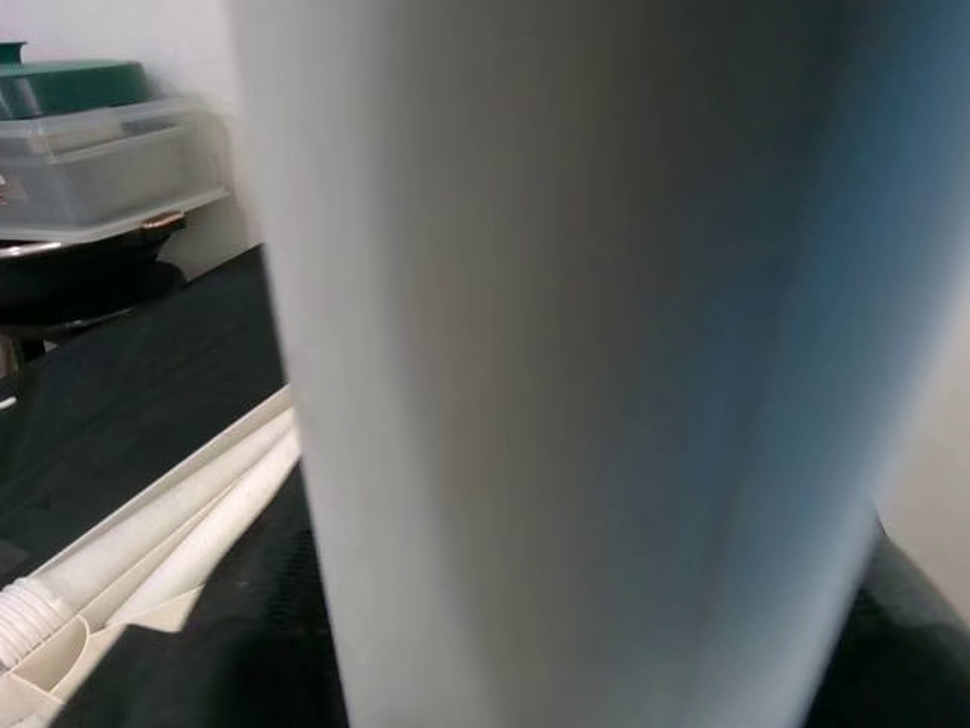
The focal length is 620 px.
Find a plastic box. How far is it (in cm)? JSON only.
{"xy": [85, 175], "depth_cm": 63.7}
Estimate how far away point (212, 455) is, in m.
0.482
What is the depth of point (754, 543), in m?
0.062
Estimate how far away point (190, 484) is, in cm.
45.4
